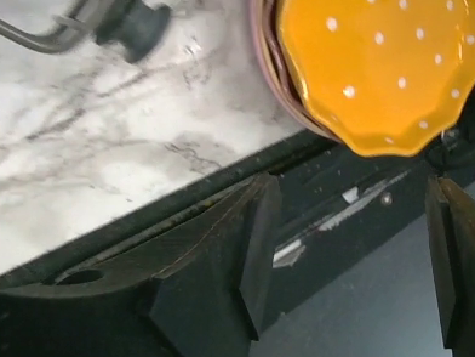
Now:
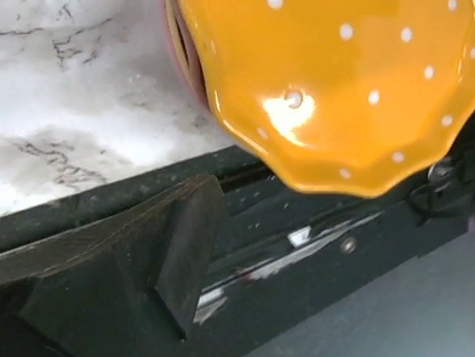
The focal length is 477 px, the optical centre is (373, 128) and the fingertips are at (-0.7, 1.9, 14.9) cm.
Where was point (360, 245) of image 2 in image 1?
[395, 198]
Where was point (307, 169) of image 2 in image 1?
[364, 139]
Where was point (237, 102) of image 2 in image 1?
[316, 99]
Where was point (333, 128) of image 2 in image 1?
[377, 108]
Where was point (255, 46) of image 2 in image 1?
[322, 59]
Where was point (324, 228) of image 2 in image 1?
[367, 187]
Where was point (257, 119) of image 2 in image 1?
[329, 109]
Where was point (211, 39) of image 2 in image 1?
[297, 59]
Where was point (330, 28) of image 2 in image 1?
[368, 38]
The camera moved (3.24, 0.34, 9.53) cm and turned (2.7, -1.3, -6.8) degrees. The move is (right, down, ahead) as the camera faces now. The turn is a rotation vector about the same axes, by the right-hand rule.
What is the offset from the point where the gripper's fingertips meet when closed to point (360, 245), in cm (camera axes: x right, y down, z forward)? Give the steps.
In image 1: (395, 198)
Lens distortion: small
With the camera's turn undone = (395, 198) rotated by (-2.7, 1.3, 6.8) degrees = (396, 224)
Parallax in x = 396 - 360 = 36 px
Pixels from centre = 396 - 373 = 23 px
Depth = (focal length * move right - pixels from centre * move ahead) / parallax = (477 * 3.24 - 23 * 9.53) / 36 = (1545.48 - 219.19) / 36 = 1326.29 / 36 = 36.8 cm
Right of the camera = (x - centre x) * depth / focal length = (360 - 373) * 36.8 / 477 = -1.0 cm
Down from the camera = (y - centre y) * depth / focal length = (245 - 128) * 36.8 / 477 = 9.0 cm
Offset = (right, down, depth) - fingertips = (-1.0, 9.0, 36.8) - (-0.7, 1.9, 14.9) = (-0.3, 7.1, 21.9) cm
Would the fingertips close on that exact spot? no
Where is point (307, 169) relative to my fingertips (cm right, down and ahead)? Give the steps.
In image 1: (364, 139)
Lens distortion: small
With the camera's turn undone = (364, 139) rotated by (-2.7, 1.3, 6.8) degrees = (372, 161)
Parallax in x = 372 - 307 = 65 px
Pixels from centre = 372 - 373 = -1 px
Depth = (focal length * move right - pixels from centre * move ahead) / parallax = (477 * 3.24 - (-1) * 9.53) / 65 = (1545.48 - (-9.53)) / 65 = 1555.01 / 65 = 23.9 cm
Right of the camera = (x - centre x) * depth / focal length = (307 - 373) * 23.9 / 477 = -3.3 cm
Down from the camera = (y - centre y) * depth / focal length = (169 - 128) * 23.9 / 477 = 2.1 cm
Offset = (right, down, depth) - fingertips = (-3.3, 2.1, 23.9) - (-0.7, 1.9, 14.9) = (-2.6, 0.2, 9.0) cm
Would the fingertips close on that exact spot? no
